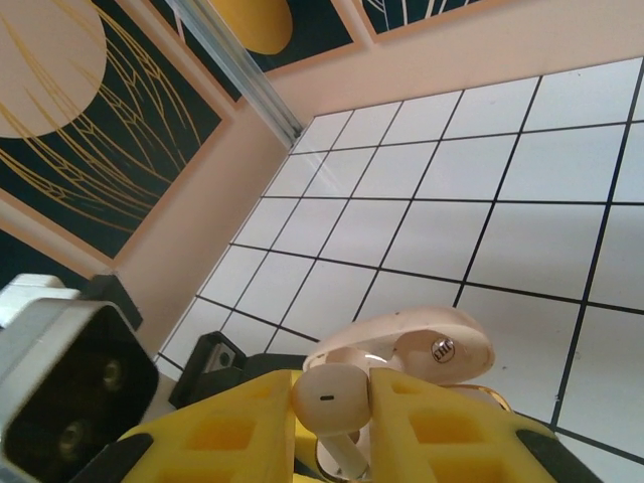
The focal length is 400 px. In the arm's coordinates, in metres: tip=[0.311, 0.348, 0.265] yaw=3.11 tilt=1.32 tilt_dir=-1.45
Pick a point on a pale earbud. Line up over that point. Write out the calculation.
Pale earbud: pixel (330, 398)
Where the gripper would land: (330, 392)
Error right in the image ≈ 0.002 m
Error up in the image ≈ -0.004 m
Image right, in the arm's axes = (cos(yaw), sin(yaw)) = (cos(3.11), sin(3.11)) = (-1.000, 0.032)
Image up, in the arm's axes = (-sin(yaw), cos(yaw)) = (-0.032, -1.000)
Move = error right * image right + error up * image up = 0.002 * (-1.000, 0.032) + (-0.004) * (-0.032, -1.000) = (-0.002, 0.004) m
Target = tip + move = (0.311, 0.348) + (-0.002, 0.004) = (0.309, 0.352) m
Distance to move = sqrt((-0.002)^2 + 0.004^2) = 0.004 m
Already lined up (within 0.02 m)? 0.004 < 0.02, so yes
